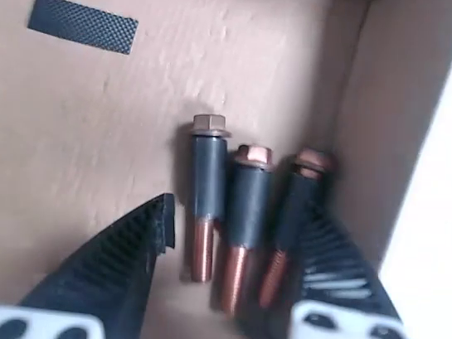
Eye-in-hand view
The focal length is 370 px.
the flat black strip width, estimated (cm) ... 1.7
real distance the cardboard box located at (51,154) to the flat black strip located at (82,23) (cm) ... 6.3
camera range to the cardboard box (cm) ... 17.2
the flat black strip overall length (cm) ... 4.9
